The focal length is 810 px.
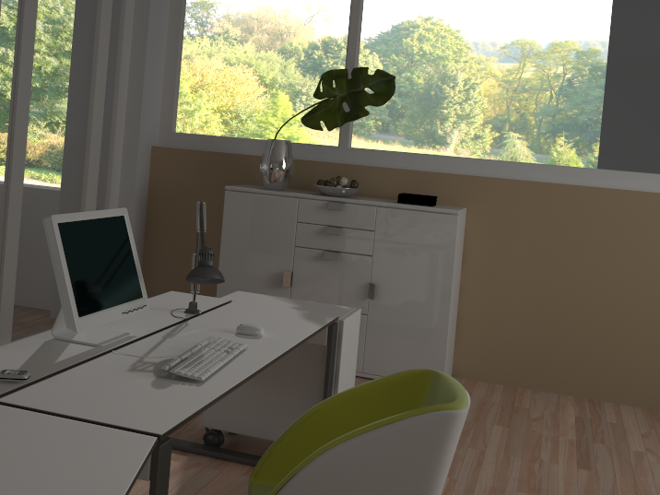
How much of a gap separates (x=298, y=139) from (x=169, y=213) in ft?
3.54

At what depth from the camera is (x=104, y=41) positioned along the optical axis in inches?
203

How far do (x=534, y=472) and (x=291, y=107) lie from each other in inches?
114

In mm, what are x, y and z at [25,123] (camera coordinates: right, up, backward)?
(-1735, 702, -4557)

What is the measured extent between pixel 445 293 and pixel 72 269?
276 cm

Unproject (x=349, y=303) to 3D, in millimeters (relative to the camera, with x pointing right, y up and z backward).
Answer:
(122, -343, -5108)

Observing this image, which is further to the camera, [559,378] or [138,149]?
[138,149]

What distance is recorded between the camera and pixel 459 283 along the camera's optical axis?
525cm

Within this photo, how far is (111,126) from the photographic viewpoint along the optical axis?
5.51 meters

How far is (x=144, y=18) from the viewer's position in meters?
5.51

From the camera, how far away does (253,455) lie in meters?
3.70

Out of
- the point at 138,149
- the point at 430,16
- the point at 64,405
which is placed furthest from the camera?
the point at 138,149

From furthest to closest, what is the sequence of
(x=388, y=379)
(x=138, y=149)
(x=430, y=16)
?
(x=138, y=149) > (x=430, y=16) > (x=388, y=379)

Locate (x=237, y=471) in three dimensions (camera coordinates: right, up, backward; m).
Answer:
(-0.40, -0.95, -3.59)

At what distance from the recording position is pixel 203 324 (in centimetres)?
316

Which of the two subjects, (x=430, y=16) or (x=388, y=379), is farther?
(x=430, y=16)

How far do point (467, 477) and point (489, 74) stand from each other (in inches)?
103

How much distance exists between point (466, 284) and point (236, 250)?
4.92 ft

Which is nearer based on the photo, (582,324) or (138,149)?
(582,324)

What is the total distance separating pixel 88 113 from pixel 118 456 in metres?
3.69

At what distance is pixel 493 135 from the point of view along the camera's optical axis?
5.23 m

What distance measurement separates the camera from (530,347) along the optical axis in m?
5.20

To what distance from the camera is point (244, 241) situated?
526 cm
